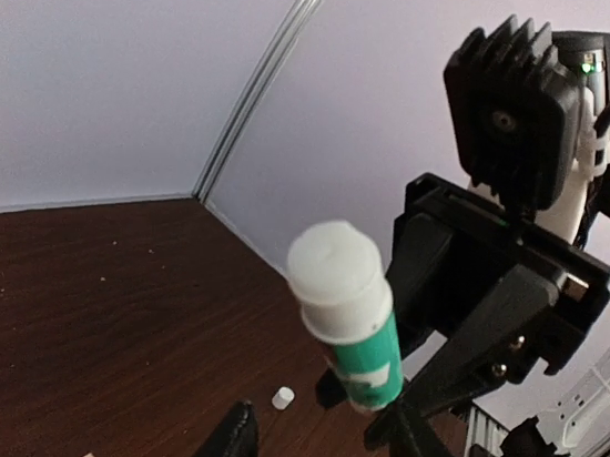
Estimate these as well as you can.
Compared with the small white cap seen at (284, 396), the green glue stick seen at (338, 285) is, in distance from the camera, closer.
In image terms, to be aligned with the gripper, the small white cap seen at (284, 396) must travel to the right.
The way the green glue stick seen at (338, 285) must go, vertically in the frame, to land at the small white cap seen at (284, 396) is down.
